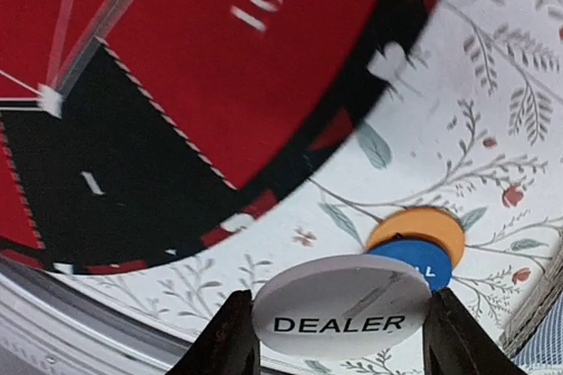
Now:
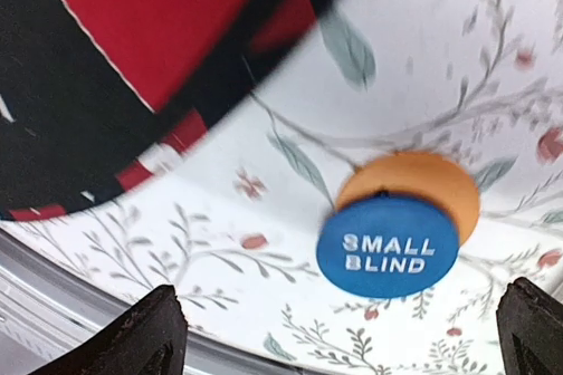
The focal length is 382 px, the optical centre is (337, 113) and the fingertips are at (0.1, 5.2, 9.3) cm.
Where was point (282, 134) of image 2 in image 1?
[329, 202]
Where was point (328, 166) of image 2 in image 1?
[361, 221]
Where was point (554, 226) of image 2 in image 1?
[521, 251]
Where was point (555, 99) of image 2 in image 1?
[512, 166]
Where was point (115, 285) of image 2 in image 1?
[180, 322]
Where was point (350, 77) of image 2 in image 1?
[375, 164]
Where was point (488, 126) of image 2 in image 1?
[467, 188]
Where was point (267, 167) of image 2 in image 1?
[317, 225]
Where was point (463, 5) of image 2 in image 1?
[447, 112]
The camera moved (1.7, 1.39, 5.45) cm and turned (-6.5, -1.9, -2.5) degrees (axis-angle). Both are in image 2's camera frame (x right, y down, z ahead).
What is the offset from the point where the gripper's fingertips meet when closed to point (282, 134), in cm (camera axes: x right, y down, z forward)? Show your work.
Same point in image 1: (329, 202)
Lens distortion: small
With the camera's turn undone = (329, 202) rotated by (6.5, 1.9, 2.5) degrees = (339, 157)
Shift in x = 339 - 282 = 57 px
Pixels from centre = 339 - 337 = 2 px
Depth = (focal length * move right - pixels from centre * move ahead) / shift = (382 * 1.7 - 2 * 5.45) / 57 = (649.4 - 10.9) / 57 = 638.5 / 57 = 11.2 cm
Right of the camera = (x - centre x) * depth / focal length = (282 - 337) * 11.2 / 382 = -1.6 cm
Down from the camera = (y - centre y) * depth / focal length = (134 - 113) * 11.2 / 382 = 0.6 cm
From the fingertips = (right, down, depth) - fingertips = (-1.6, 0.6, 11.2) - (0.1, 5.2, 9.3) = (-1.7, -4.6, 1.9) cm
If I closed now, would that point be between the fingertips? no
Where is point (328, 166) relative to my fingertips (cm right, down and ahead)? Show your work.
Same point in image 1: (361, 221)
Lens distortion: small
With the camera's turn undone = (361, 221) rotated by (6.5, 1.9, 2.5) degrees = (369, 177)
Shift in x = 369 - 328 = 41 px
Pixels from centre = 369 - 337 = 32 px
Depth = (focal length * move right - pixels from centre * move ahead) / shift = (382 * 1.7 - 32 * 5.45) / 41 = (649.4 - 174.4) / 41 = 475 / 41 = 11.6 cm
Right of the camera = (x - centre x) * depth / focal length = (328 - 337) * 11.6 / 382 = -0.3 cm
Down from the camera = (y - centre y) * depth / focal length = (166 - 113) * 11.6 / 382 = 1.6 cm
From the fingertips = (right, down, depth) - fingertips = (-0.3, 1.6, 11.6) - (0.1, 5.2, 9.3) = (-0.4, -3.6, 2.3) cm
If I closed now, would that point be between the fingertips? no
